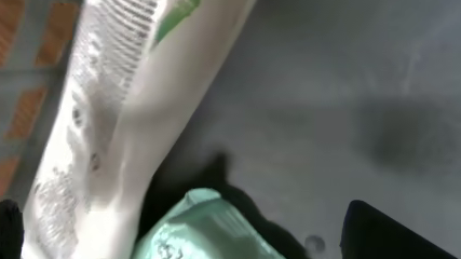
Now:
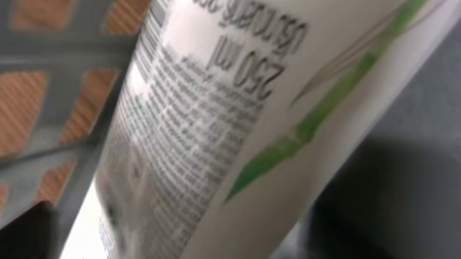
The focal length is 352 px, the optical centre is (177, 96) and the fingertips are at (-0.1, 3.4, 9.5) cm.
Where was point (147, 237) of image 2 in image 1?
[102, 93]
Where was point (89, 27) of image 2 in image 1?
out of view
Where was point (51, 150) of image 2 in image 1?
[27, 69]
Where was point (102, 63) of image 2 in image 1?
out of view
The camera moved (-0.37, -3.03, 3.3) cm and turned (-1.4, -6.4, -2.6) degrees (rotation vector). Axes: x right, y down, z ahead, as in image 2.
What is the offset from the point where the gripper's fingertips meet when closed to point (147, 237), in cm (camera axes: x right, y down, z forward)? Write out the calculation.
Match in image 1: (102, 93)
Lens distortion: small
With the camera's turn undone = (102, 93) rotated by (1.4, 6.4, 2.6) degrees = (143, 82)
Disparity in y = 82 − 237 = -155 px
Pixels from centre = 82 − 96 = -14 px
Depth = (focal length × move down − pixels from centre × move ahead) ÷ disparity = (352 × (-3.03) − (-14) × 3.3) ÷ (-155) = (-1066.56 − (-46.2)) ÷ (-155) = -1020.36 ÷ (-155) = 6.6 cm
Right of the camera = (x − centre x) × depth ÷ focal length = (147 − 177) × 6.6 ÷ 352 = -0.6 cm
Down from the camera = (y − centre y) × depth ÷ focal length = (237 − 96) × 6.6 ÷ 352 = 2.6 cm
From the fingertips = (right, down, depth) − fingertips = (-0.6, 2.6, 6.6) − (-0.1, 3.4, 9.5) = (-0.5, -0.8, -2.9) cm
If I closed now, would that point be between the fingertips? no
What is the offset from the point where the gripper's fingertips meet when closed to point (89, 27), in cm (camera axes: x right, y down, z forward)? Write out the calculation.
Match in image 1: out of view, so can't triangulate
Depth ≈ 8.0 cm
Right of the camera = (x − centre x) × depth ÷ focal length = (89 − 177) × 8.0 ÷ 352 = -2.0 cm
Down from the camera = (y − centre y) × depth ÷ focal length = (27 − 96) × 8.0 ÷ 352 = -1.6 cm
From the fingertips = (right, down, depth) − fingertips = (-2.0, -1.6, 8.0) − (-0.1, 3.4, 9.5) = (-1.9, -5.0, -1.5) cm
If I closed now, would that point be between the fingertips? no
